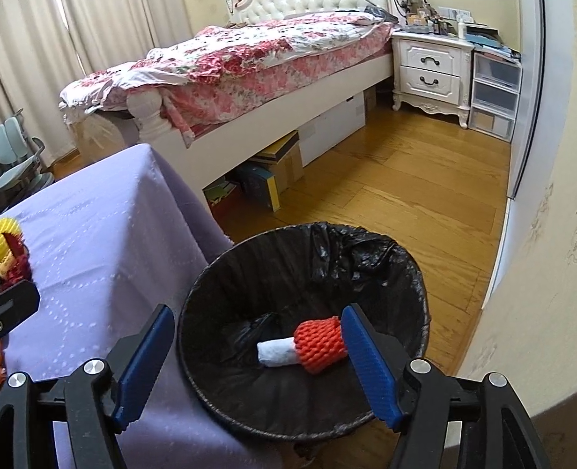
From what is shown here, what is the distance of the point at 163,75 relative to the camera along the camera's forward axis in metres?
0.594

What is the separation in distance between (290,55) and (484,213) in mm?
972

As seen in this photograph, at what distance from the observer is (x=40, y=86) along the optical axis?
1682mm

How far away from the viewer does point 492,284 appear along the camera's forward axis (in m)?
0.743

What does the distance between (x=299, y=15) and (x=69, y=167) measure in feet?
8.127

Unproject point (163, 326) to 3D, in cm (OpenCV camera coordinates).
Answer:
(-4.6, 3.5, 9.8)

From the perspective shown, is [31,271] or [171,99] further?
[171,99]

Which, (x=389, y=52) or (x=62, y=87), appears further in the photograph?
(x=62, y=87)

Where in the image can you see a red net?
(321, 339)

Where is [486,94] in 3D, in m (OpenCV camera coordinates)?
(1.244, -0.847, 1.315)

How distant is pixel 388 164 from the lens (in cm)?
130.5

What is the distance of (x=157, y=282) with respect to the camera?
10.42 inches

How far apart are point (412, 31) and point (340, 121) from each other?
0.916 m

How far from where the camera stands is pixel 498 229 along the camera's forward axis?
3.014ft

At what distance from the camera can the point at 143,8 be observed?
81.98 inches

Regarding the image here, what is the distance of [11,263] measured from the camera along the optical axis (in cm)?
19.8

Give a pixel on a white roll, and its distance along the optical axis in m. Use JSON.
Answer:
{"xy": [277, 353], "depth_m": 0.335}

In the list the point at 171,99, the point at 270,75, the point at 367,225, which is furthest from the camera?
the point at 367,225

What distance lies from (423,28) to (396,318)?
77.24 inches
